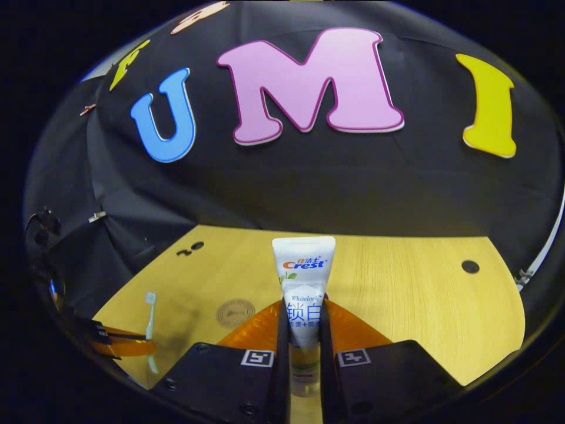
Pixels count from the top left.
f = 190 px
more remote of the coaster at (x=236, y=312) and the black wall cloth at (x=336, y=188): black wall cloth
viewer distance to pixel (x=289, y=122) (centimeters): 35
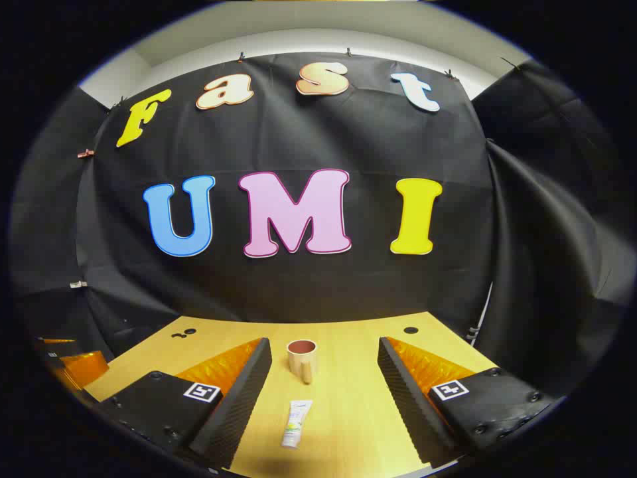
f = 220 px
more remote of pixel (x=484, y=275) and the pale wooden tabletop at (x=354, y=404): pixel (x=484, y=275)
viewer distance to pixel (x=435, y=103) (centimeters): 63
